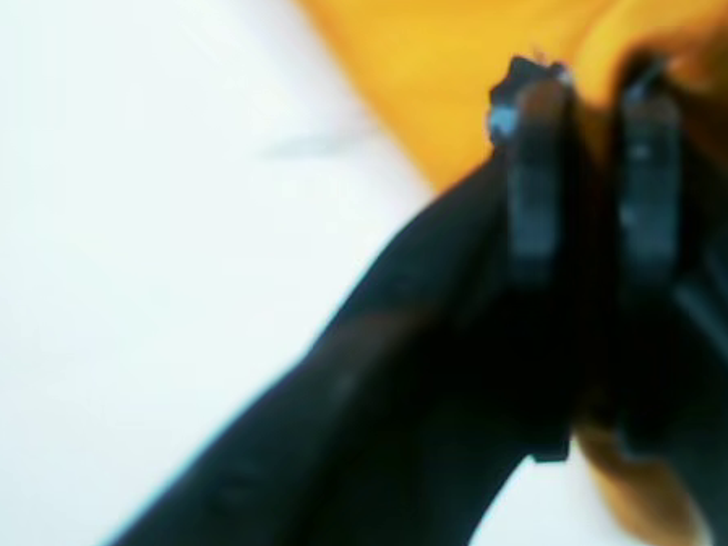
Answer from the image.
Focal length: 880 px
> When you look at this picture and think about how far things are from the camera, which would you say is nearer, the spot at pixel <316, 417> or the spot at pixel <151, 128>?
spot at pixel <316, 417>
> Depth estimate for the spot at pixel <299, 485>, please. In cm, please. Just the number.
6.8
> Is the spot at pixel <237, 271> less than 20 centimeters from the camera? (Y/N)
N
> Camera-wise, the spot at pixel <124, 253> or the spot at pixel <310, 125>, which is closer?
spot at pixel <310, 125>
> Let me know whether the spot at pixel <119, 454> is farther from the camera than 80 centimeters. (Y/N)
N
